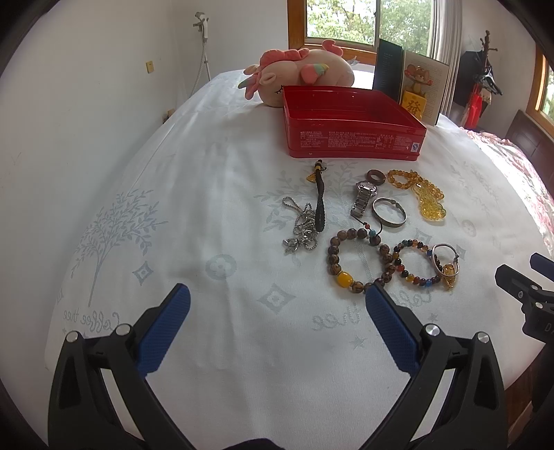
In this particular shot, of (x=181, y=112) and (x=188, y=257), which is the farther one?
(x=181, y=112)

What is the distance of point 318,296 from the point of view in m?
0.191

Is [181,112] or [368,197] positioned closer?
[368,197]

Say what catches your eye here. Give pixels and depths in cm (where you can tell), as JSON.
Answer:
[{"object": "plain silver band bangle", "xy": [390, 213]}, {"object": "steel wristwatch", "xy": [362, 199], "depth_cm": 25.5}, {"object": "white patterned bedspread", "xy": [208, 208], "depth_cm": 27.6}, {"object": "black braided cord", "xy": [320, 201]}, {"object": "yellow bead", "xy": [344, 280], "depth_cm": 19.1}]

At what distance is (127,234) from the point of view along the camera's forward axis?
0.257 m

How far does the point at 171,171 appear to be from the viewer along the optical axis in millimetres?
343

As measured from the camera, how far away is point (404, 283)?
18.9 centimetres

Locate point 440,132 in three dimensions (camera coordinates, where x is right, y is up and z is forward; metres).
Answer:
(0.459, 0.269, 0.425)

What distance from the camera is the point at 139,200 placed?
0.993ft

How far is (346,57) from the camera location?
4.573 feet

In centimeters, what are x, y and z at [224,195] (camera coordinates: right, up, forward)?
(-7.5, 4.6, 28.9)

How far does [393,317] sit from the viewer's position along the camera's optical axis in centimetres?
7.6

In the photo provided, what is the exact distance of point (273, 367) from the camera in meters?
0.152

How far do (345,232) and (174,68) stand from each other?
1.904m

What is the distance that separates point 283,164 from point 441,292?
0.932ft

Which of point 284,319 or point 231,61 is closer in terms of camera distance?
point 284,319

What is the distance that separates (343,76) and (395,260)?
1.650 ft

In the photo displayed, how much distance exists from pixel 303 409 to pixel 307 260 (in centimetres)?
14.7
